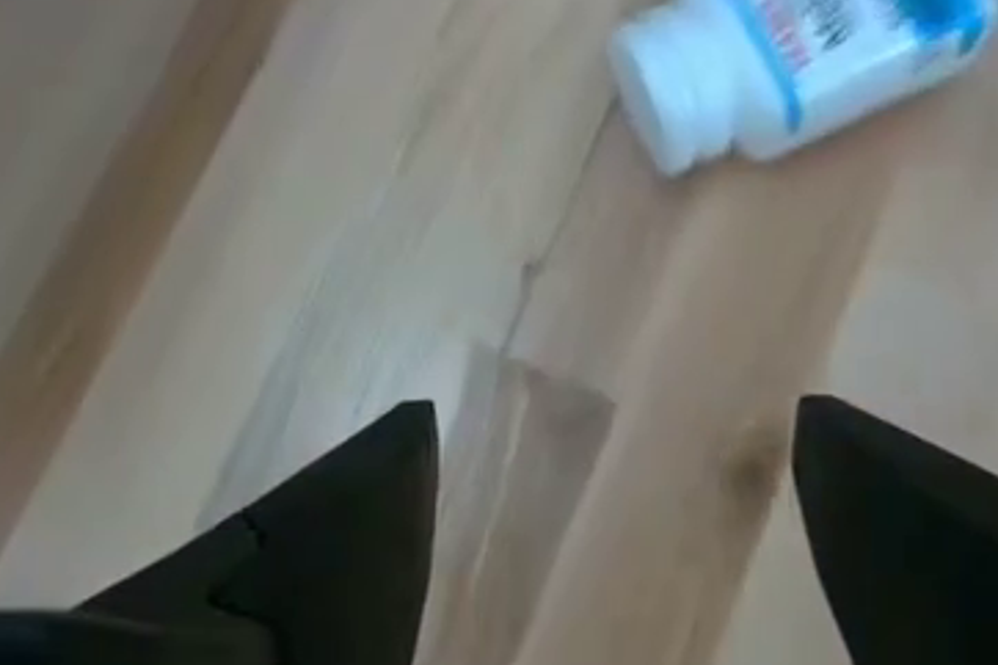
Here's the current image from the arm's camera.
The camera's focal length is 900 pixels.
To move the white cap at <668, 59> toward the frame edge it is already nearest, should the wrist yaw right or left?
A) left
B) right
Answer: A
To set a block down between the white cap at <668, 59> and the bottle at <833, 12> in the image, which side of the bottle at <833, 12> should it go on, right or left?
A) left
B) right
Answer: A
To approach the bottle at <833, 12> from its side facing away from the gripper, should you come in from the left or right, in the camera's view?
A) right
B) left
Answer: A
